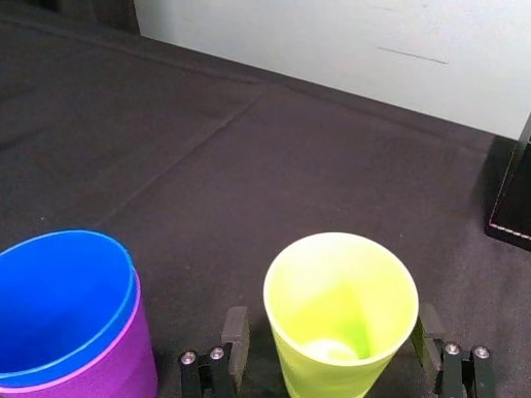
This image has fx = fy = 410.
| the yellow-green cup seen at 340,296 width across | 61 mm |
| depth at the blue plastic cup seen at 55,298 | 186 mm |
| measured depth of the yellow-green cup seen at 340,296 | 207 mm |
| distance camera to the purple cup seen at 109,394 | 162 mm |
